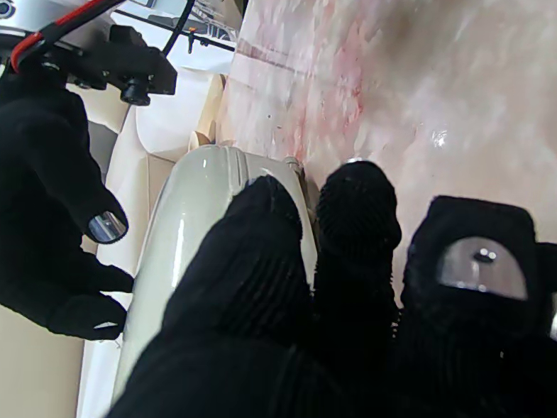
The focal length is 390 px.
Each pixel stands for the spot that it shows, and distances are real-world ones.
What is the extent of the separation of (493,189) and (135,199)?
0.66 metres

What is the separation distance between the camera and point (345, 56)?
0.29 meters

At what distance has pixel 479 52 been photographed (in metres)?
0.16

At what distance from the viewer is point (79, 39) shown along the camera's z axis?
0.764 ft

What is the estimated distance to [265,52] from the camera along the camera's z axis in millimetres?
535

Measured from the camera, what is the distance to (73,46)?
234mm

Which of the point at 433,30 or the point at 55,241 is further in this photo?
the point at 55,241

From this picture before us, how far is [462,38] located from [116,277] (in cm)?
26.5

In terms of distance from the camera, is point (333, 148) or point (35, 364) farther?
point (35, 364)

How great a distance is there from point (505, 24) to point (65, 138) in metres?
0.21

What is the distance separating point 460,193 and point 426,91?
0.209ft

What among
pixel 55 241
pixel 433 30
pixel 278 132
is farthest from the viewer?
pixel 278 132

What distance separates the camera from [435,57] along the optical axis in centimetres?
18.8

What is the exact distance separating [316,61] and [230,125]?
35.1 centimetres

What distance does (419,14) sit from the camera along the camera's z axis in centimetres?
20.6

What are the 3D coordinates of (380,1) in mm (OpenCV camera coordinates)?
(69, -139, 251)

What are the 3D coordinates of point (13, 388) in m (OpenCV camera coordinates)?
(-0.301, 0.205, 0.482)

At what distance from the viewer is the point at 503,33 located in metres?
0.15

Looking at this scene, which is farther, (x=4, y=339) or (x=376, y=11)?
(x=4, y=339)

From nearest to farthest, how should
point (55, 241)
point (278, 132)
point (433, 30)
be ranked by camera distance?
point (433, 30), point (55, 241), point (278, 132)

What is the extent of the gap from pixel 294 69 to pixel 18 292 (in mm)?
298

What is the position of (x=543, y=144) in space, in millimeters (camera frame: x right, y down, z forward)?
(92, -22, 124)

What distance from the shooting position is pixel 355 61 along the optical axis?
0.895ft
